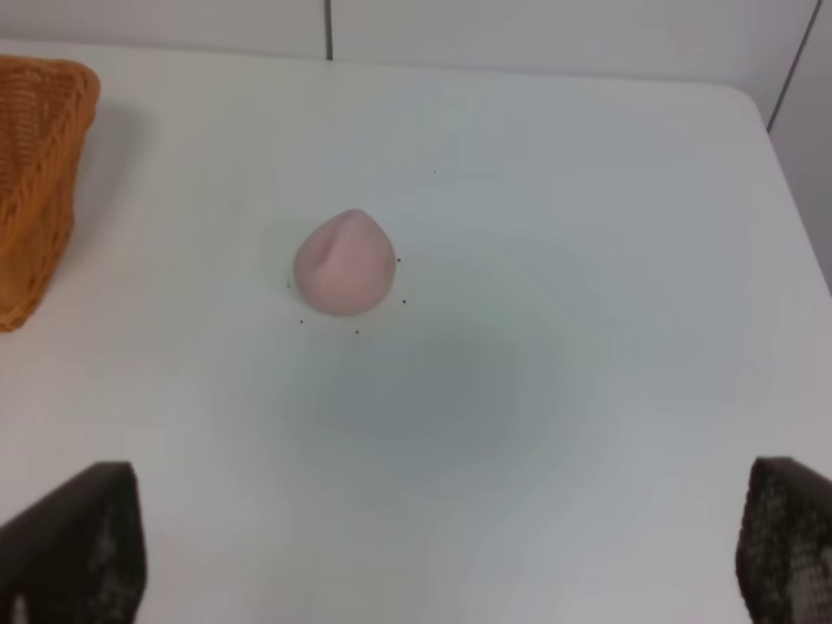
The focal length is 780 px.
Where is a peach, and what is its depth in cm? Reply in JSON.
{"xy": [345, 264], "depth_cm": 47.5}
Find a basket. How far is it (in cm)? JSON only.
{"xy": [33, 182], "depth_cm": 45.6}
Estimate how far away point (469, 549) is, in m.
0.390
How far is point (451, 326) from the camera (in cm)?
48.4
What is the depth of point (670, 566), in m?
0.384
